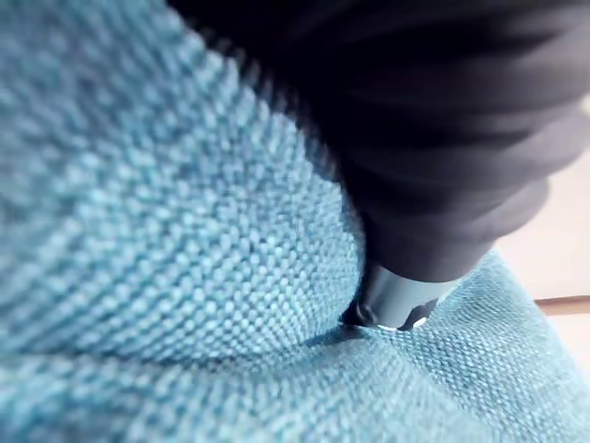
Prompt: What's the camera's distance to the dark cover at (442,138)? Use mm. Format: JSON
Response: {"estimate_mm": 56}

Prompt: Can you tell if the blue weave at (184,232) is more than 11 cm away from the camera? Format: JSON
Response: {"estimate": false}

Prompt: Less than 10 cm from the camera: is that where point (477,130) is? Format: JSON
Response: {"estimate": true}

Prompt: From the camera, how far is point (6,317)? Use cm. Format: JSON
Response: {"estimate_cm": 4.0}

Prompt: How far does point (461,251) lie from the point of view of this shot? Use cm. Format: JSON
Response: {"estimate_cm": 7.4}

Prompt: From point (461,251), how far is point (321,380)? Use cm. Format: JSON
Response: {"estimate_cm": 4.9}

